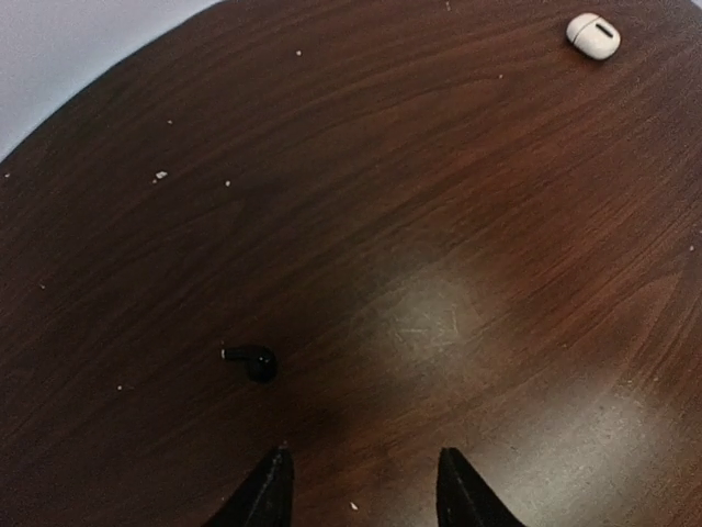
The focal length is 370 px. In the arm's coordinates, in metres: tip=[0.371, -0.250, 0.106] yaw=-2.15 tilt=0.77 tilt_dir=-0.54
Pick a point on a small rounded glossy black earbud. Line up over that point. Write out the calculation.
Small rounded glossy black earbud: pixel (261, 362)
Where the gripper would land: (370, 439)
Error right in the image ≈ -0.055 m
Error up in the image ≈ 0.037 m
Image right, in the arm's axes = (cos(yaw), sin(yaw)) = (cos(-2.15), sin(-2.15)) = (-0.547, -0.837)
Image up, in the arm's axes = (-sin(yaw), cos(yaw)) = (0.837, -0.547)
Move = error right * image right + error up * image up = -0.055 * (-0.547, -0.837) + 0.037 * (0.837, -0.547) = (0.061, 0.026) m
New position = tip + move = (0.371, -0.250) + (0.061, 0.026) = (0.432, -0.224) m
Distance to move = sqrt(0.061^2 + 0.026^2) = 0.066 m
Lined up before moving (within 0.02 m)? 0.066 >= 0.02, so no
